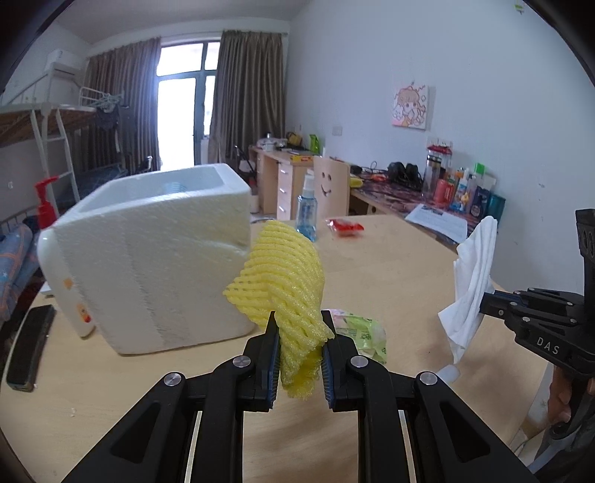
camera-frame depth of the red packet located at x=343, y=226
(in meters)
About 0.480 m.
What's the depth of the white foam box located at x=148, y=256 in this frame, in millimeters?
About 151 mm.
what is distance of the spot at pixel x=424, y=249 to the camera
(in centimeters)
About 47.3 cm.
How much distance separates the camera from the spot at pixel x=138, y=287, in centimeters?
About 15.8 cm.
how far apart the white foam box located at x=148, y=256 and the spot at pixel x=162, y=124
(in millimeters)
About 3731 mm.
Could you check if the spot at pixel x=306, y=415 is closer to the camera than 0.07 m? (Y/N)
N.
